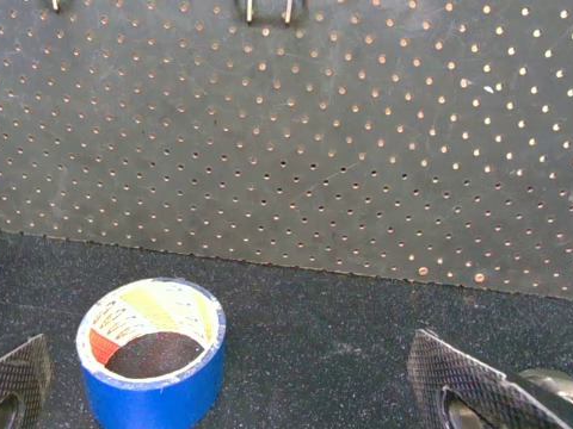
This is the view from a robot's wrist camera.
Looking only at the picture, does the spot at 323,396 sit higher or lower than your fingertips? The spot at 323,396 is lower in the picture.
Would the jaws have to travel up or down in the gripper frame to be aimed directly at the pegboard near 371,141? The gripper should go down.
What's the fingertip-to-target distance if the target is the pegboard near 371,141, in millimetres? 262 mm in a straight line.
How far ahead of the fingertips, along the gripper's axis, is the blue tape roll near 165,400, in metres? Around 0.067 m forward.
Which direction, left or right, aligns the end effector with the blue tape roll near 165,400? Left, that's it.
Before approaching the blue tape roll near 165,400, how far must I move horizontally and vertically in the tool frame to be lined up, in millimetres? Shift 37 mm left and 116 mm down.
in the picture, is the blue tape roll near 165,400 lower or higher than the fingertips The blue tape roll near 165,400 is lower in the picture.
